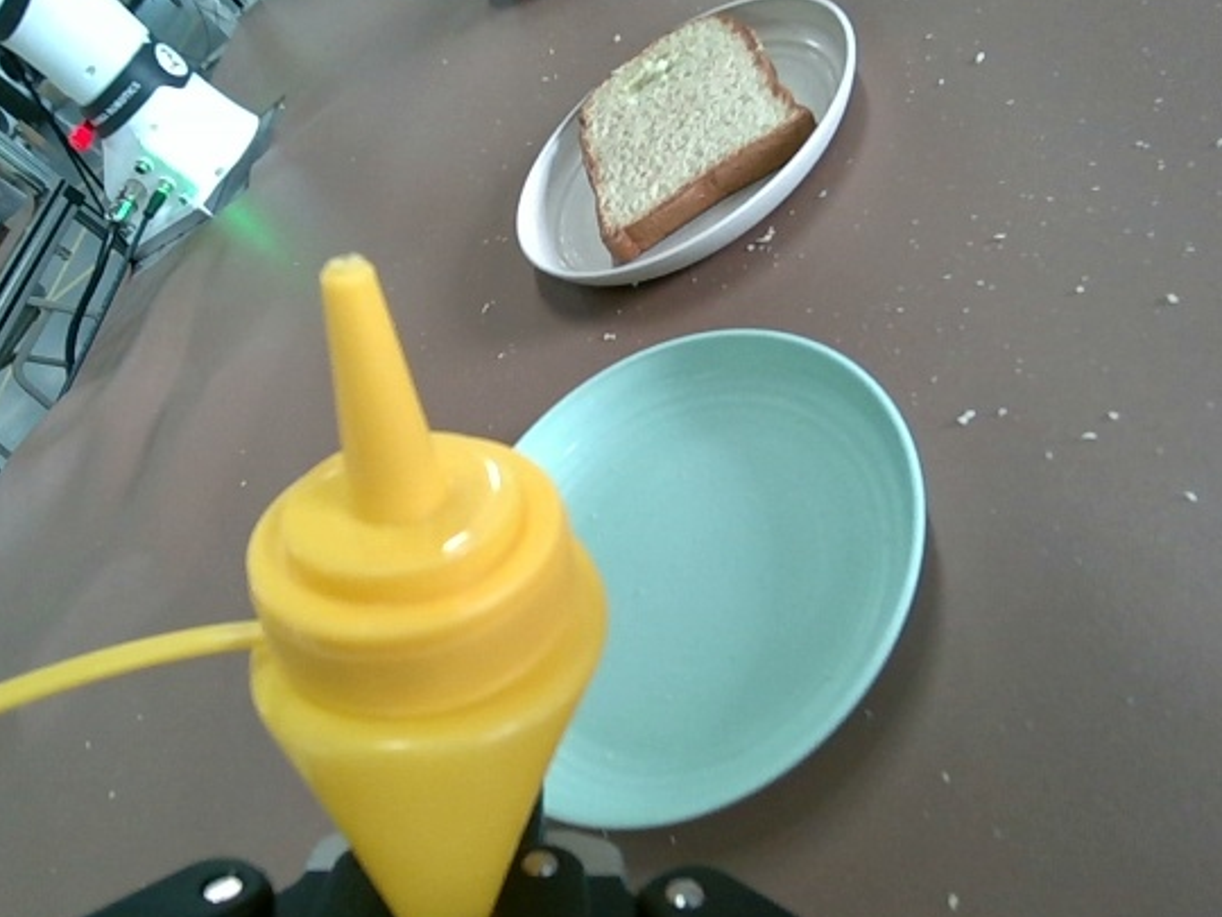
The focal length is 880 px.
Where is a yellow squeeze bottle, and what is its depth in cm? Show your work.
Pixel: (431, 596)
Edge pixels: (253, 600), (581, 688)
Span in the image = √((581 - 253)² + (688 - 600)²) = 340 px
Actual span ≈ 3.7 cm
Distance from the camera = focal length · actual span / span in the image = 880 · 3.7 / 340 = 9.6 cm
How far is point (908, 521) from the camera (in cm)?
26.8
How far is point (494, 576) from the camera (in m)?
0.091
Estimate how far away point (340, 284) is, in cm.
8.4
